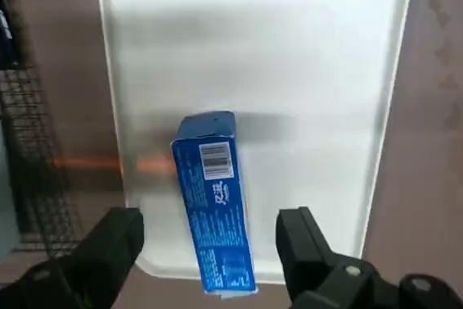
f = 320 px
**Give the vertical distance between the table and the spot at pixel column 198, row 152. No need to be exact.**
Its height is 0.06 m.

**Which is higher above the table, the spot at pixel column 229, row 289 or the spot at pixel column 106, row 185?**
The spot at pixel column 229, row 289 is higher.

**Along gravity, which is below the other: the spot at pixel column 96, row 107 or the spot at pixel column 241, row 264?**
The spot at pixel column 96, row 107 is lower.

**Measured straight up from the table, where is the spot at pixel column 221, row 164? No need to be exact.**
It's 0.06 m up.

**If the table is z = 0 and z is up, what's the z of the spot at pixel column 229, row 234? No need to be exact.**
Its height is 0.06 m.

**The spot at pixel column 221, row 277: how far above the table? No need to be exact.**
It's 0.06 m up.

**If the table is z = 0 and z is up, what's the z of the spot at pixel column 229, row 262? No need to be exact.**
Its height is 0.06 m.

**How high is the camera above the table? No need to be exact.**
It's 0.30 m up.

